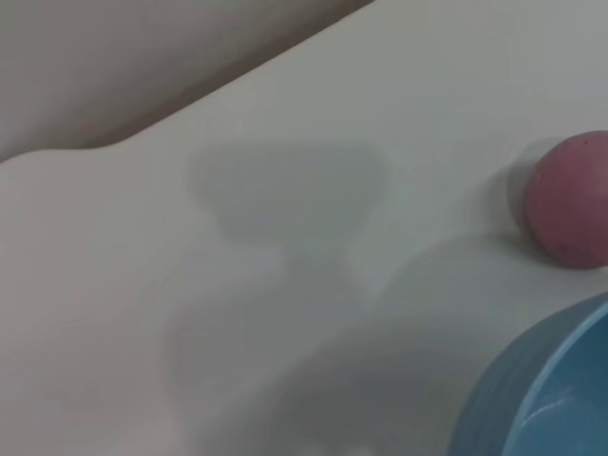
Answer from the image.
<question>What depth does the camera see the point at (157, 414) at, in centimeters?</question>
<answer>about 27.5 cm</answer>
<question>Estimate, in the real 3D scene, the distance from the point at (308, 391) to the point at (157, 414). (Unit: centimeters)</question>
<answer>about 7.2 cm</answer>
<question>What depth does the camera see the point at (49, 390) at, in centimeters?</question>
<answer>about 28.1 cm</answer>
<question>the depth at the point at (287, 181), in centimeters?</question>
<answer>about 31.0 cm</answer>
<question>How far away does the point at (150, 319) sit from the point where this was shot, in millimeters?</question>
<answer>about 289 mm</answer>
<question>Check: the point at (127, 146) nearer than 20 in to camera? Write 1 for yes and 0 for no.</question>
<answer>1</answer>
